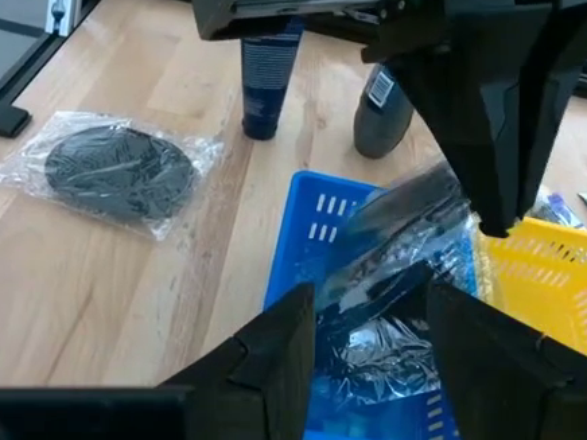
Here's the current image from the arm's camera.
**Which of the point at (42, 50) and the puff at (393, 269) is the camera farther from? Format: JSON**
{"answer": "point at (42, 50)"}

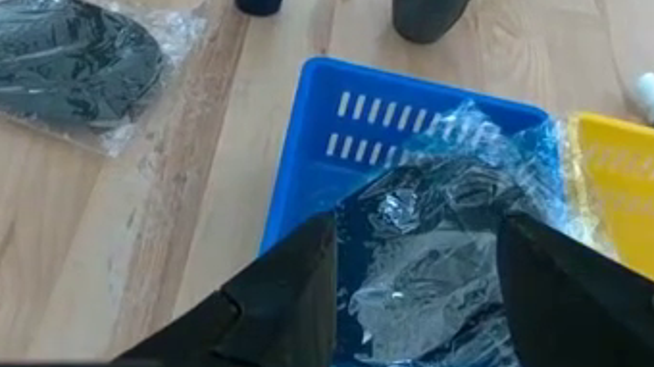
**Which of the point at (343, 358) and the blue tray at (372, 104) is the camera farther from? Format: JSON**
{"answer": "blue tray at (372, 104)"}

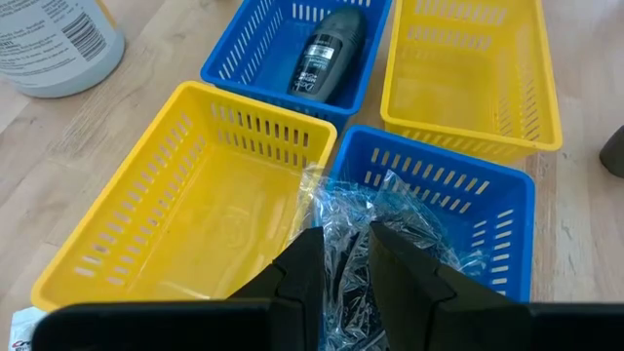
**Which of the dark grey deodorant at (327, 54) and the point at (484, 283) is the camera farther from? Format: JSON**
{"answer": "dark grey deodorant at (327, 54)"}

